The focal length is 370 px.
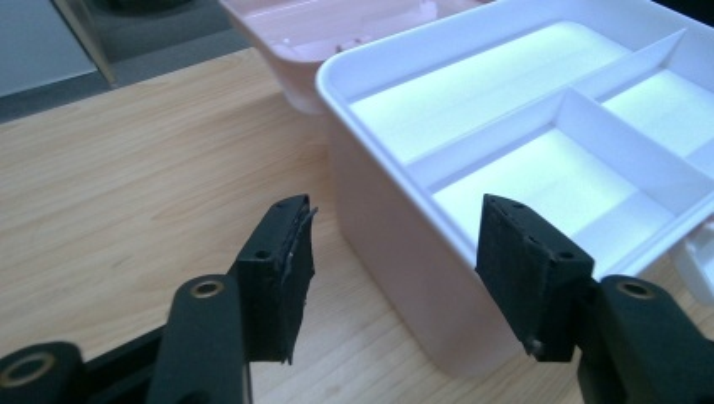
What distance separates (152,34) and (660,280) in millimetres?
1799

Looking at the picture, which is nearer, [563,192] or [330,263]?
[563,192]

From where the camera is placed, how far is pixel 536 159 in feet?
0.639

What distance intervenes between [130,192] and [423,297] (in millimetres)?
250

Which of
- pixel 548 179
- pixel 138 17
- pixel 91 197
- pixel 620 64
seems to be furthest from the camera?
pixel 138 17

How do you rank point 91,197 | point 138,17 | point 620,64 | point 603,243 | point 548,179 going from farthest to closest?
1. point 138,17
2. point 91,197
3. point 620,64
4. point 548,179
5. point 603,243

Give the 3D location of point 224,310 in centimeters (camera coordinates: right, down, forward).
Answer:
(-2.2, 1.8, 6.0)

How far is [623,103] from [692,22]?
0.213 ft

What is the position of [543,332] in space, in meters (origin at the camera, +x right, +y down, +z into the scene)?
(0.037, 0.026, 0.073)

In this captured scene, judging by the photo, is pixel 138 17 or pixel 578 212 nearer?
pixel 578 212

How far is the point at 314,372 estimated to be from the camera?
22.1 centimetres

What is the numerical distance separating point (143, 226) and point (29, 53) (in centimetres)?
128.6

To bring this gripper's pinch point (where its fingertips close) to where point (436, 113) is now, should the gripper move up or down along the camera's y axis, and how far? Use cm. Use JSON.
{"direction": "up", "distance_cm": 5.6}

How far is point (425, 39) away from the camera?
0.207 meters

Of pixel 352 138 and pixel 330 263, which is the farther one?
pixel 330 263

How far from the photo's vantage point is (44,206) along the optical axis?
289 mm

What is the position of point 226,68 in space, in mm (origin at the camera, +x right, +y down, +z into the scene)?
(-143, -147, 398)

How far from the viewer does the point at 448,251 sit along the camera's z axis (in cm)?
14.8

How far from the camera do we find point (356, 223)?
0.235 m

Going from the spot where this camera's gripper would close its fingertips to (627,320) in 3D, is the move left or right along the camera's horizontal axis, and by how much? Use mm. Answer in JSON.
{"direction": "right", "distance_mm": 33}

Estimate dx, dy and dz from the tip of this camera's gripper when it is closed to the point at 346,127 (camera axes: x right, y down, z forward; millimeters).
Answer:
(-15, -43, 59)

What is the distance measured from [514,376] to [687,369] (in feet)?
0.650

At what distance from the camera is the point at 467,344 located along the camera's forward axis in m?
0.183

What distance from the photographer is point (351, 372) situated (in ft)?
0.725

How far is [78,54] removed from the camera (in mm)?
1191

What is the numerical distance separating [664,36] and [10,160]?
1.665 ft

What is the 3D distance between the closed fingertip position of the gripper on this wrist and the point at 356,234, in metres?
0.134
